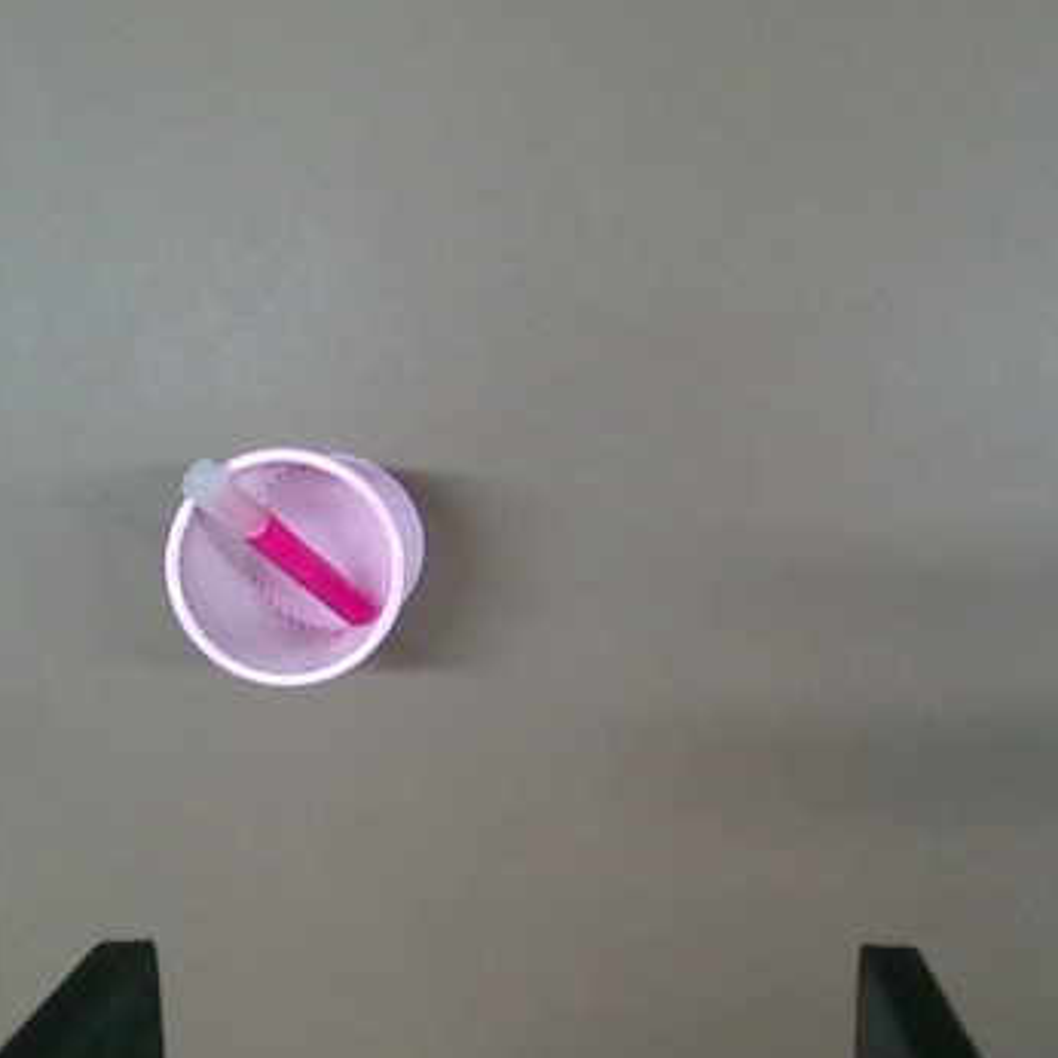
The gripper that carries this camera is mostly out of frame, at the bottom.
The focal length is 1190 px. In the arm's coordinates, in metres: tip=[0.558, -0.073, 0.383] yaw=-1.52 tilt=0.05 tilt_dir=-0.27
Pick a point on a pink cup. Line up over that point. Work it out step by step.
Pink cup: pixel (188, 606)
Going straight down, the gripper lands at: (552, 667)
Error right in the image ≈ -0.137 m
Error up in the image ≈ 0.039 m
Image right, in the arm's axes = (cos(yaw), sin(yaw)) = (cos(-1.52), sin(-1.52)) = (0.051, -0.999)
Image up, in the arm's axes = (-sin(yaw), cos(yaw)) = (0.999, 0.051)
Move = error right × image right + error up × image up = -0.137 × (0.051, -0.999) + 0.039 × (0.999, 0.051) = (0.032, 0.139) m
New position = tip + move = (0.558, -0.073) + (0.032, 0.139) = (0.590, 0.066) m
Length of the move = √(0.032² + 0.139²) = 0.143 m
Lined up already (within 0.02 m)? 0.143 ≥ 0.02, so no
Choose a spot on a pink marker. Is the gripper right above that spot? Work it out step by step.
Pink marker: pixel (310, 564)
Going straight down, the gripper lands at: (552, 667)
Error right in the image ≈ -0.097 m
Error up in the image ≈ 0.053 m
Image right, in the arm's axes = (cos(yaw), sin(yaw)) = (cos(-1.52), sin(-1.52)) = (0.051, -0.999)
Image up, in the arm's axes = (-sin(yaw), cos(yaw)) = (0.999, 0.051)
Move = error right × image right + error up × image up = -0.097 × (0.051, -0.999) + 0.053 × (0.999, 0.051) = (0.048, 0.100) m
New position = tip + move = (0.558, -0.073) + (0.048, 0.100) = (0.606, 0.027) m
Length of the move = √(0.048² + 0.100²) = 0.111 m
Lined up (within 0.02 m)? 0.111 ≥ 0.02, so no
